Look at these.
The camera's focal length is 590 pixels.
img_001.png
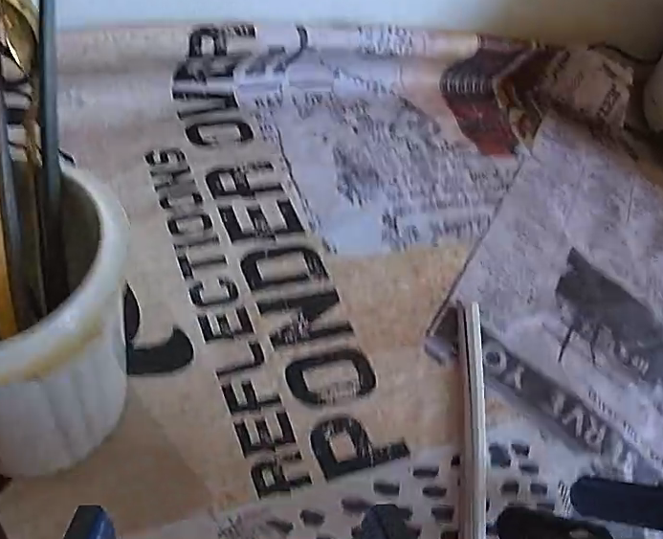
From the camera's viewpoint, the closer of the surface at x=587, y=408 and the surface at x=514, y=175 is the surface at x=587, y=408.
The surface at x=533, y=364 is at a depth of 30 centimetres.
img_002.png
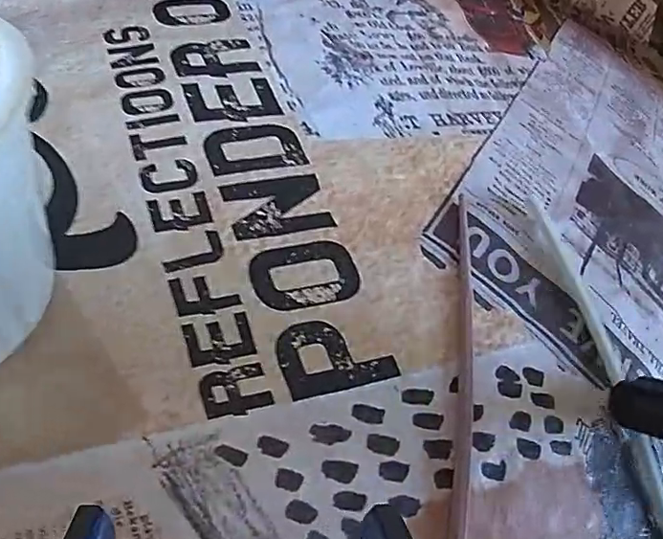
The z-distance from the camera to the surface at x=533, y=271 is 25 centimetres.
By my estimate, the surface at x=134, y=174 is 23 centimetres from the camera.
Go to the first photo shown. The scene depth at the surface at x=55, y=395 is 16 centimetres.
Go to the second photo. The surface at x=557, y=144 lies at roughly 31 centimetres from the camera.
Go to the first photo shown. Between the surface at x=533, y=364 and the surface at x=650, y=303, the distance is 13 centimetres.
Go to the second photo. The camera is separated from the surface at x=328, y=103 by 28 centimetres.
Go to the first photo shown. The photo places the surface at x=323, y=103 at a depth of 40 centimetres.
